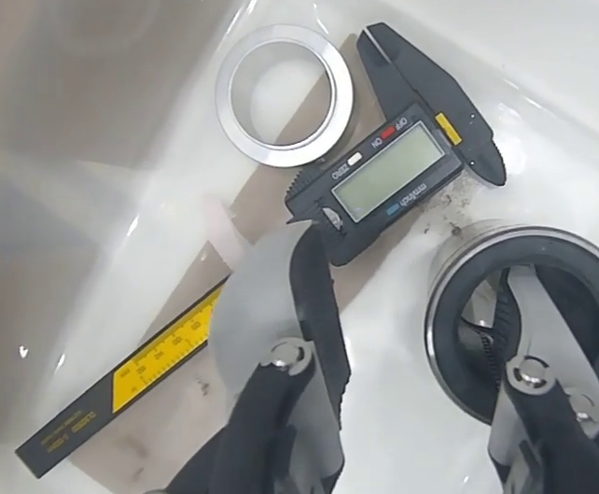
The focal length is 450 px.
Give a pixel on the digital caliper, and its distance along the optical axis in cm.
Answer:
(386,183), 15.0 cm

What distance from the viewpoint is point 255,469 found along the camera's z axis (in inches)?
3.02

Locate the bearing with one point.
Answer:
[536, 246]

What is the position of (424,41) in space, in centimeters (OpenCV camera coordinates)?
(4.5, -7.6, 15.9)

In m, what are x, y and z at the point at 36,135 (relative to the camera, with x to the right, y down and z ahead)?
(-0.072, -0.031, 0.140)

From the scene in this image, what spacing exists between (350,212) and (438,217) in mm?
35

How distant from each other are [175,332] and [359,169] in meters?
0.09

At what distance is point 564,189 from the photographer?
0.487 feet

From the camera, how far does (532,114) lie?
0.15 meters

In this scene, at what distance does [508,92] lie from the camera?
0.15 metres

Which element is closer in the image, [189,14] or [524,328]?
[524,328]

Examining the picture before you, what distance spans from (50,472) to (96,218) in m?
0.12

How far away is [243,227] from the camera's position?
0.18 metres

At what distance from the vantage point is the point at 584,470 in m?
0.06

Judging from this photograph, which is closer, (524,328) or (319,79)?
(524,328)

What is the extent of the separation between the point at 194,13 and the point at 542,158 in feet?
0.43

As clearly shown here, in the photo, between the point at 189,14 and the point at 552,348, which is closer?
the point at 552,348

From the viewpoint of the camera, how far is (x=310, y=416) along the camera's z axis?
9.4 cm

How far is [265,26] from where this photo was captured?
0.16 m
